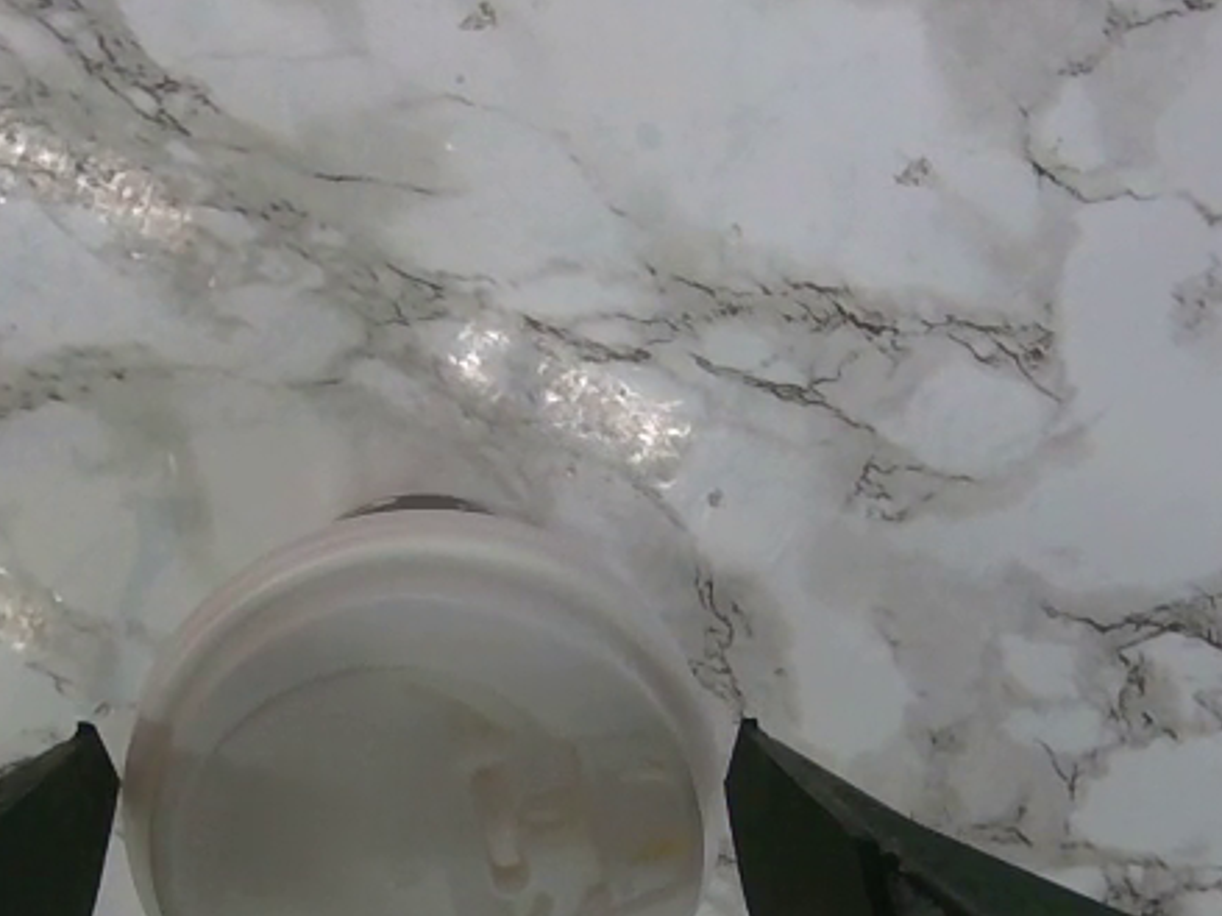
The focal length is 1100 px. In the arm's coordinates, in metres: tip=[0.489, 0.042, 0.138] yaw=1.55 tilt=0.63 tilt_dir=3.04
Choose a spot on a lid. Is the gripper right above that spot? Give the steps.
Lid: at (418, 831)
Spot straight below the gripper: (416, 759)
Gap right in the image ≈ 0.000 m
Gap up in the image ≈ -0.011 m
Image right, in the arm's axes = (cos(yaw), sin(yaw)) = (cos(1.55), sin(1.55)) = (0.021, 1.000)
Image up, in the arm's axes = (-sin(yaw), cos(yaw)) = (-1.000, 0.021)
Move = gap right × image right + gap up × image up = 0.000 × (0.021, 1.000) + (-0.011) × (-1.000, 0.021) = (0.011, 0.000) m
New position = tip + move = (0.489, 0.042) + (0.011, 0.000) = (0.500, 0.042) m
Distance to move = √(0.011² + 0.000²) = 0.011 m
Lined up (within 0.02 m)? 0.011 < 0.02, so yes
